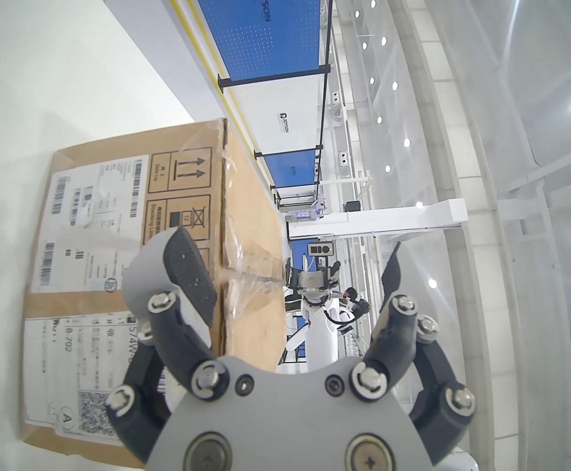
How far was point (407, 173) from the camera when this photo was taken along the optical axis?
5795mm

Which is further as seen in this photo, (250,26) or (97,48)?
(250,26)

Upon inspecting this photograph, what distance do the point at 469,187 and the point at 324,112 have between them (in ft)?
13.527

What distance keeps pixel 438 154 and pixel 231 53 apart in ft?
17.659

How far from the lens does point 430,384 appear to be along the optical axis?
0.227 feet

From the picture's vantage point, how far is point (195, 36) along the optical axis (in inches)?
64.07

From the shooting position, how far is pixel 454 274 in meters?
5.171

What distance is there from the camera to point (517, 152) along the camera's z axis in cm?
371.0

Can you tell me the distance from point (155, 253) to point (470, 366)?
7.078 meters

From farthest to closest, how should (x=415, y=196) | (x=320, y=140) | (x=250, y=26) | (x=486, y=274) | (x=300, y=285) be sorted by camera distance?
(x=415, y=196) > (x=486, y=274) > (x=320, y=140) > (x=250, y=26) > (x=300, y=285)

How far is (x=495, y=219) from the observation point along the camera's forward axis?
4449 millimetres

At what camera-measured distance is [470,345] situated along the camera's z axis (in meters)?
4.748

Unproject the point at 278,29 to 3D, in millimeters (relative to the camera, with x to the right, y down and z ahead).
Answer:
(-104, -1714, 1681)

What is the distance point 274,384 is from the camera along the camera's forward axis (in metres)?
0.060

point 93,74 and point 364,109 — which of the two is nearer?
point 93,74

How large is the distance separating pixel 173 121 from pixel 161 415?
42.8 cm

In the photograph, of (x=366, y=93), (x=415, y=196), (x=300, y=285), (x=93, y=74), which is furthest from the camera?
(x=366, y=93)

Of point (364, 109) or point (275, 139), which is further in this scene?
point (364, 109)

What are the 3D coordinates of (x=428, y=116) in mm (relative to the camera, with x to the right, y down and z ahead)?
(3524, -3050, 5275)

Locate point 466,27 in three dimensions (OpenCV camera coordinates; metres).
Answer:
(3.774, -4.472, 3.974)

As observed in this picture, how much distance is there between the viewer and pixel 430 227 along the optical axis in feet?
16.324

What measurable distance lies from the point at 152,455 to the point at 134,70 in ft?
1.334

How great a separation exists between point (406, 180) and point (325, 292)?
21.006ft
